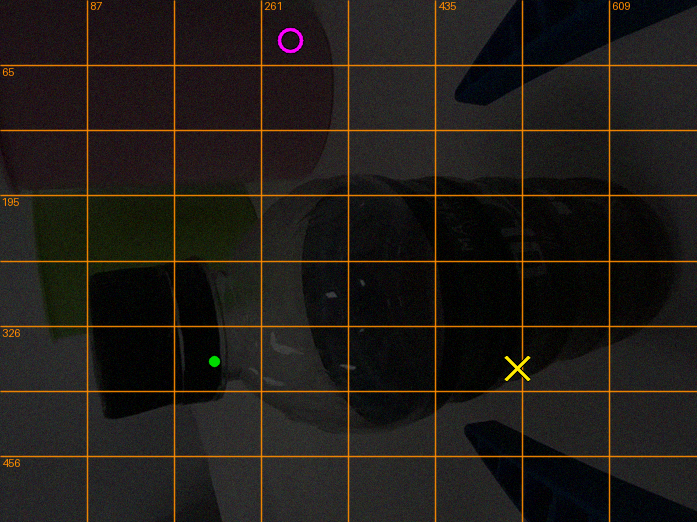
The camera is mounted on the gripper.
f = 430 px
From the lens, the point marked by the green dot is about three inches away.
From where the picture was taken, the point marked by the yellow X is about five inches away.
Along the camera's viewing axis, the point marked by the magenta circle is twelve inches out.
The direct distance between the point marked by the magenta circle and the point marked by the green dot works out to twelve inches.
